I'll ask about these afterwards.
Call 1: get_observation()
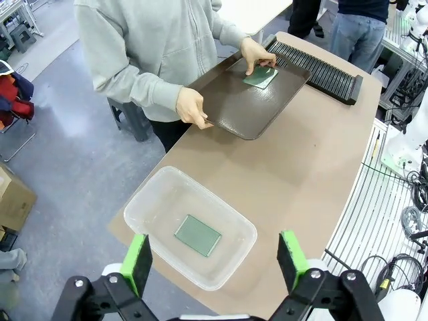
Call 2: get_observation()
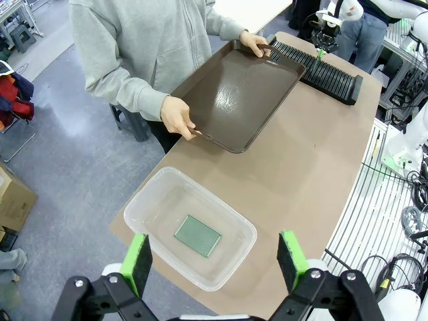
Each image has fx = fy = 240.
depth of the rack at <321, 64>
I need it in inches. Roughly 37.6 inches from the viewpoint.
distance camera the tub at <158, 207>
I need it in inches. It's roughly 28.4 inches from the lens.
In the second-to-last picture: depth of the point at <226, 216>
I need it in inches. Depth: 26.1 inches.
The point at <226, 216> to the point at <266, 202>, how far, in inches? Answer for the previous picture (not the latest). My estimate is 5.5 inches.
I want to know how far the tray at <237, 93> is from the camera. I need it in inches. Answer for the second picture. 27.4 inches, roughly.
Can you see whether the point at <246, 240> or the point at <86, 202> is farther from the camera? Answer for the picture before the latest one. Farther: the point at <86, 202>
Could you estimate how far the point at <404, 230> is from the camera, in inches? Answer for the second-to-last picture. Approximately 30.3 inches.
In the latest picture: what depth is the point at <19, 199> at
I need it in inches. 57.3 inches, roughly.
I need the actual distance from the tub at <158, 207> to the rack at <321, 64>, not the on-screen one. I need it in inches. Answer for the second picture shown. Estimated: 35.8 inches.
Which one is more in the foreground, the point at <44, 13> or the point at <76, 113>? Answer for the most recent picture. The point at <76, 113>, I think.
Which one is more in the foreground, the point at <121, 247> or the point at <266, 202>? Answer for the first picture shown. The point at <266, 202> is closer.
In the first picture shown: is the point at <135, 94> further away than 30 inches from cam No.
